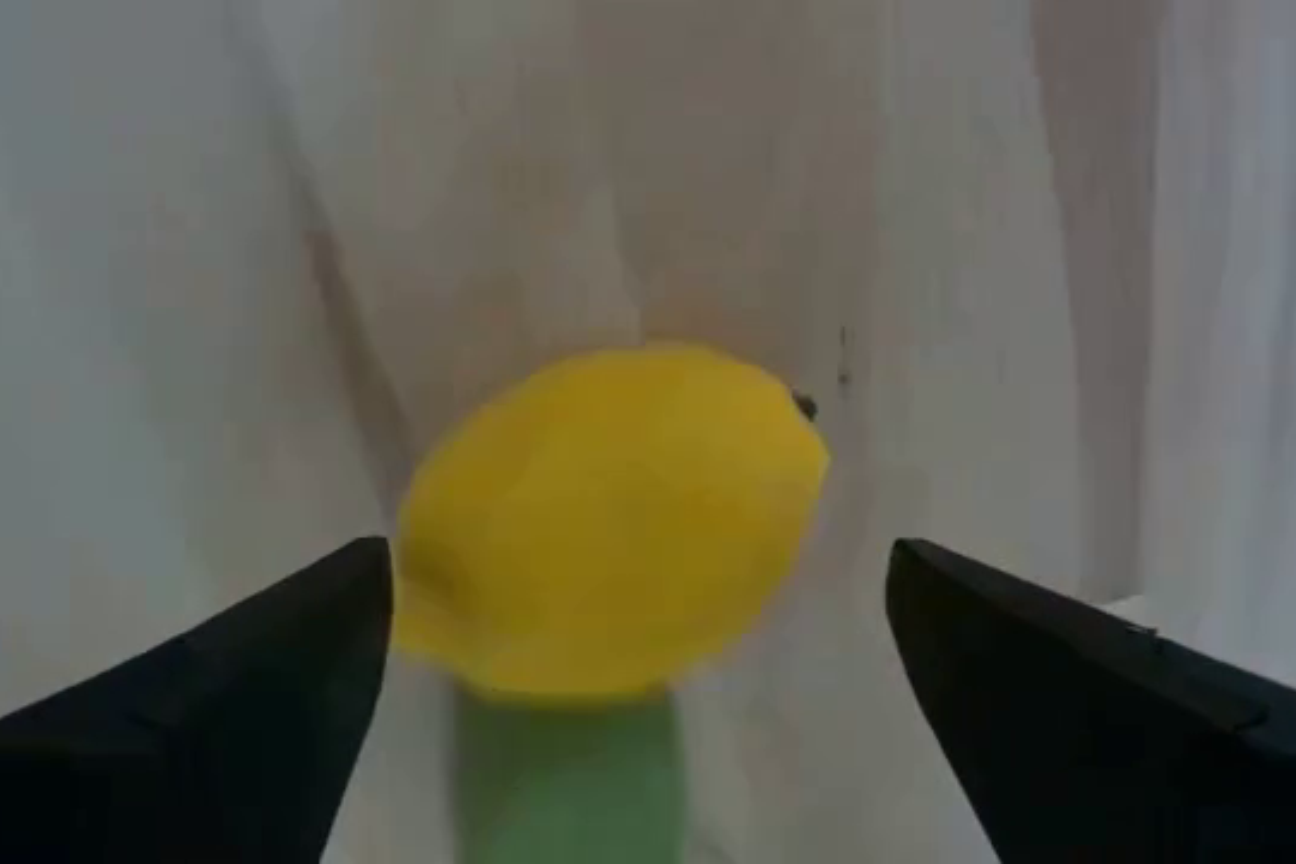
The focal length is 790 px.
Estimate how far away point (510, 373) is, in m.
0.134
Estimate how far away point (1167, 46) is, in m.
0.123
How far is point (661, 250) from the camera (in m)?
0.129
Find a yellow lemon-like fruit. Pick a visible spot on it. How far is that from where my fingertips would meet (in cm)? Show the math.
Where the fingertips would meet: at (656, 569), depth ≈ 10.9 cm
Yellow lemon-like fruit: at (608, 505), depth ≈ 12.1 cm
Forward = object depth - fingertip depth = 12.1 - 10.9 = 1.2 cm
Right of the fingertips ≈ -0.6 cm
Down from the fingertips ≈ -0.8 cm
Straight-line distance = √(forward² + right² + down²) = √(1.2² + (-0.6)² + (-0.8)²) = 1.6 cm
